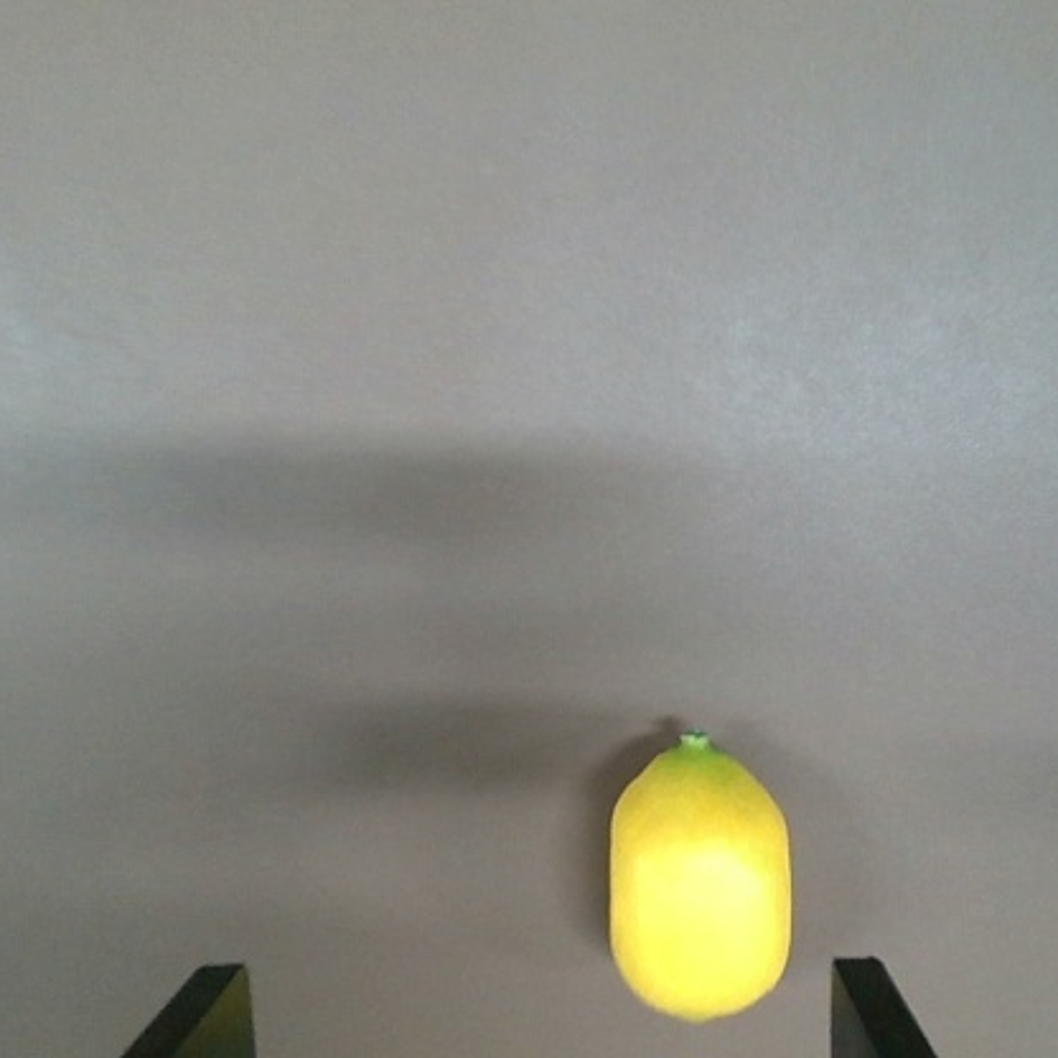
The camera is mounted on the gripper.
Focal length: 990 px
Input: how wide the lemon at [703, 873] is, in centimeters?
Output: 5.4 cm.
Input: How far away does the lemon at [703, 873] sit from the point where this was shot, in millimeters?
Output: 280 mm.
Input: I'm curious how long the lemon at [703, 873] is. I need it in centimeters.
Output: 8.8 cm.
